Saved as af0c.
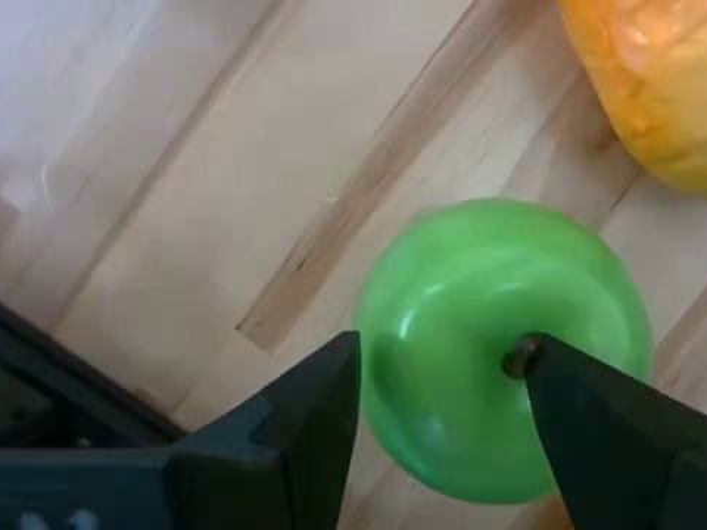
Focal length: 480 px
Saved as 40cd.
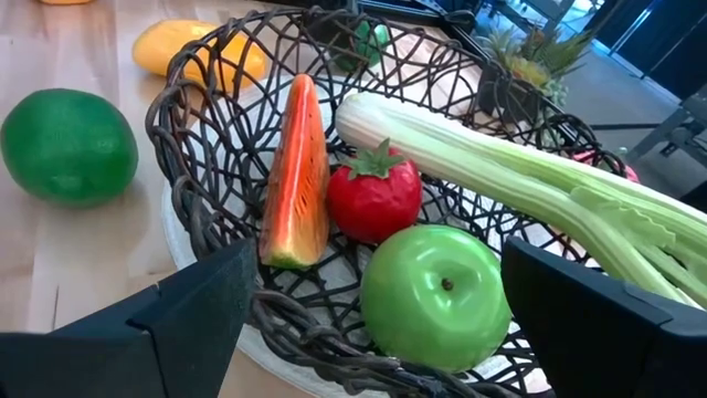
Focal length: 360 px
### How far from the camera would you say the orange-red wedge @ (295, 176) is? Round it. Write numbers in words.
Twenty-one centimetres

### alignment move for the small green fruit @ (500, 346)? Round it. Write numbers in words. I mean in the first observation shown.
Right one centimetre, up zero centimetres

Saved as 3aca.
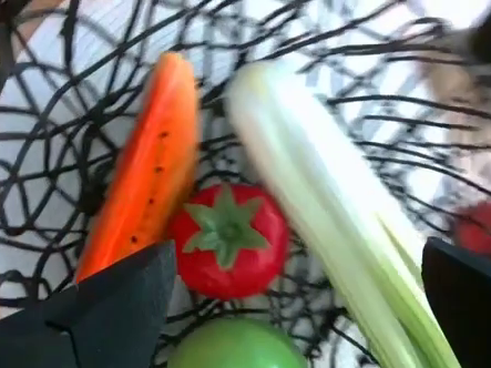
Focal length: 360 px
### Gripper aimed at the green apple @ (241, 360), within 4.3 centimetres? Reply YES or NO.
NO

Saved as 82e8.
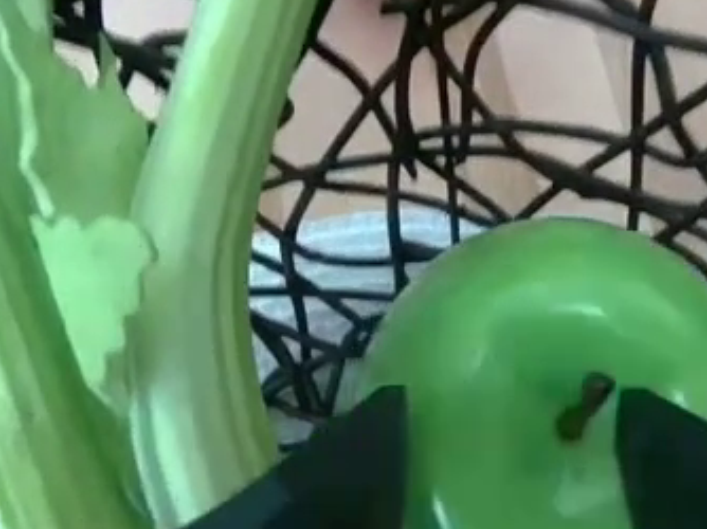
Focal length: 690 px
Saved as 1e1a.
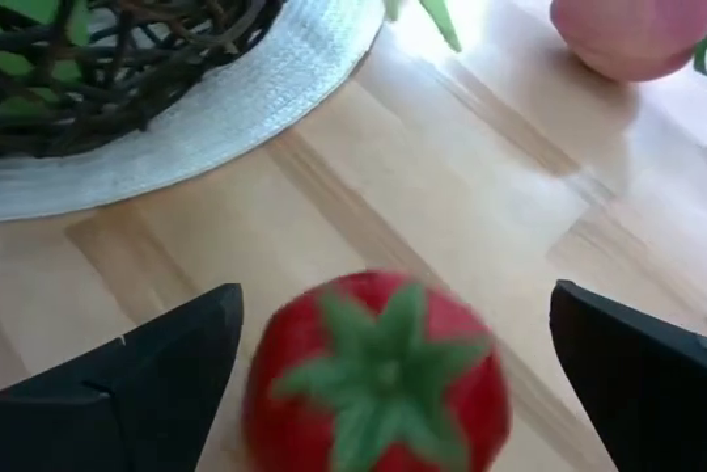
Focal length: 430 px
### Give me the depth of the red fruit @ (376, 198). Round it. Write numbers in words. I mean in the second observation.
Twenty-three centimetres

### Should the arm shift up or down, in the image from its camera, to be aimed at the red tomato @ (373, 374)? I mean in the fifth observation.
Down

